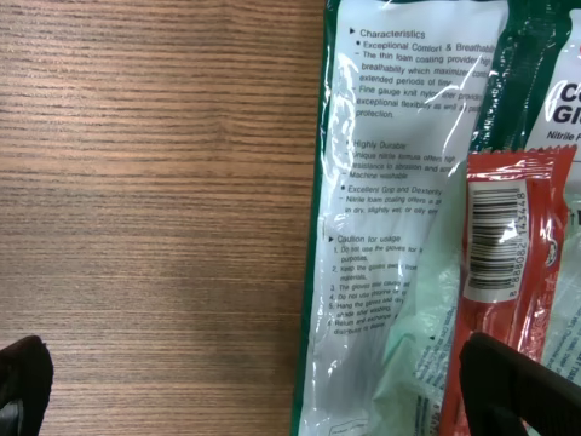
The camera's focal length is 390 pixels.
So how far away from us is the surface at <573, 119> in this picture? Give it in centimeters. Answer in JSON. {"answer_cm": 13.6}
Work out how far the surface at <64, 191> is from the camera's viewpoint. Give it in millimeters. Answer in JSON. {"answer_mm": 135}
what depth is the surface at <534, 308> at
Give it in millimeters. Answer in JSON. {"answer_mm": 113}
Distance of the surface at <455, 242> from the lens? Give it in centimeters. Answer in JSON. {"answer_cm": 12.6}
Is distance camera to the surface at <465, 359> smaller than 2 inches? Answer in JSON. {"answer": false}
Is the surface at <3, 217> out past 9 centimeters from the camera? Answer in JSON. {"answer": true}
